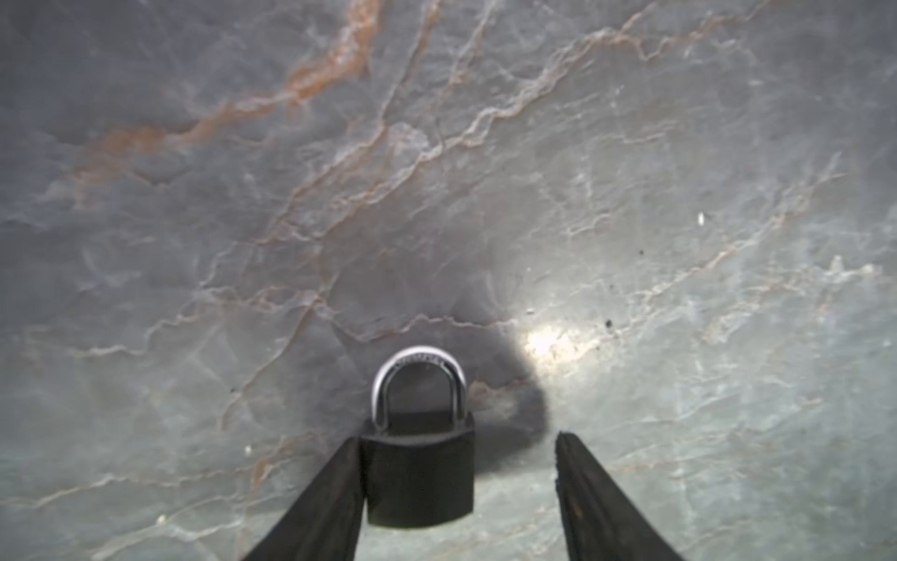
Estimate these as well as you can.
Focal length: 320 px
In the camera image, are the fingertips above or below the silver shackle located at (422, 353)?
below
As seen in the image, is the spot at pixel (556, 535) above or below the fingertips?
below
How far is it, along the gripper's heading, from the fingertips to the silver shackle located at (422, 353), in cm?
1.3 centimeters
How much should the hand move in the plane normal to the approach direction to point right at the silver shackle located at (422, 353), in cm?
0.9 centimeters to the left, then 2.7 centimeters up
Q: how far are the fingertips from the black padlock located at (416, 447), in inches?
0.6 inches
